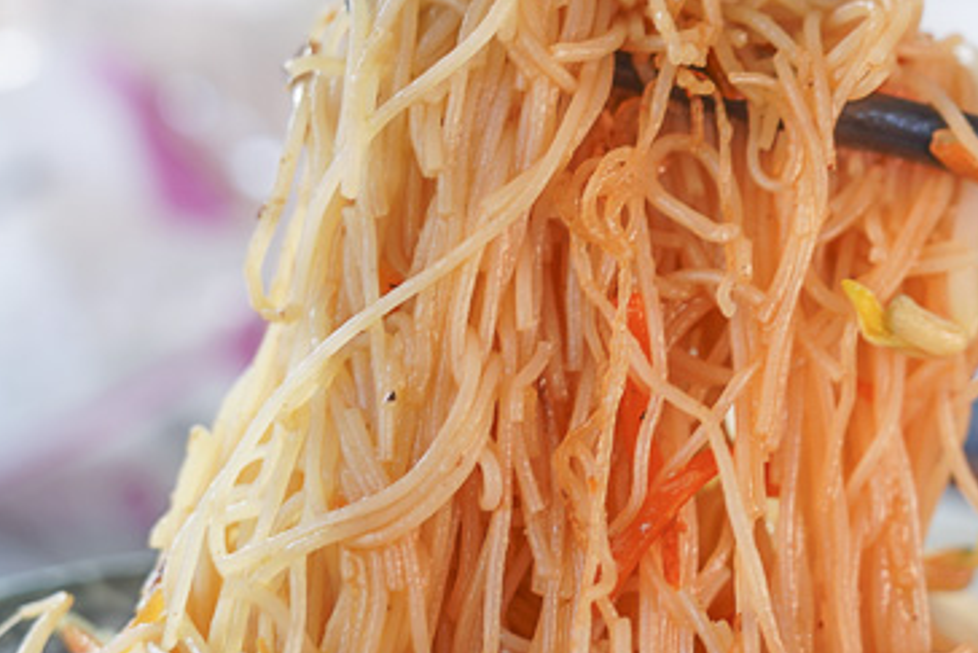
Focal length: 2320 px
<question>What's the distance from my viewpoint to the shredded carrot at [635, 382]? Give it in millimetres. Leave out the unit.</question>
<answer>254</answer>
